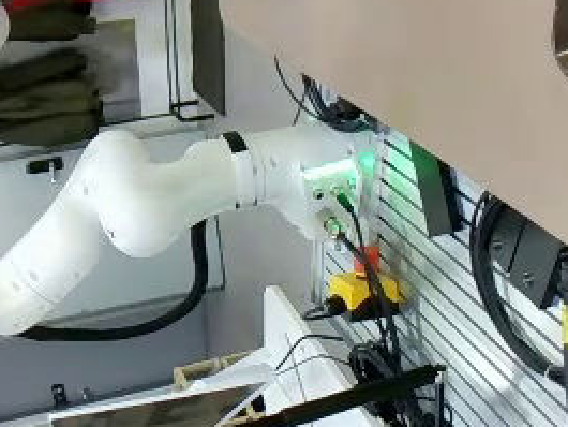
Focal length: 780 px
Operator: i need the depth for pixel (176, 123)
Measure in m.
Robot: about 4.448 m
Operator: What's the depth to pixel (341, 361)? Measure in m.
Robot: about 1.227 m
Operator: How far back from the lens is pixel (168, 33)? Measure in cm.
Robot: about 420.5 cm
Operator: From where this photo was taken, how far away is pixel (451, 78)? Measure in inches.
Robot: about 25.6 in
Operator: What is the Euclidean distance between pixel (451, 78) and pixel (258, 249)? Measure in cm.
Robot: about 324.0 cm
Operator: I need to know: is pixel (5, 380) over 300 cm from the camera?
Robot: yes
